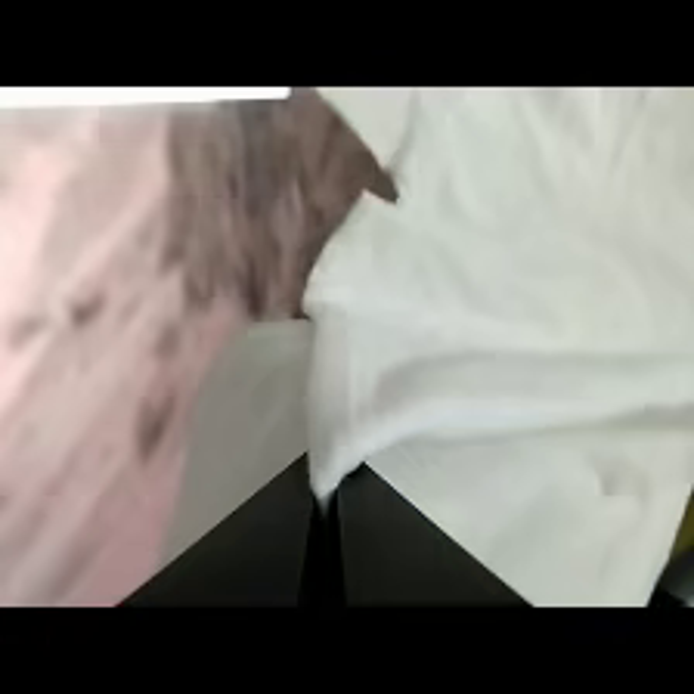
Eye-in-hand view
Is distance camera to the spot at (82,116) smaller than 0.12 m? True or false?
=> false
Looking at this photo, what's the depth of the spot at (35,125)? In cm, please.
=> 27.1 cm
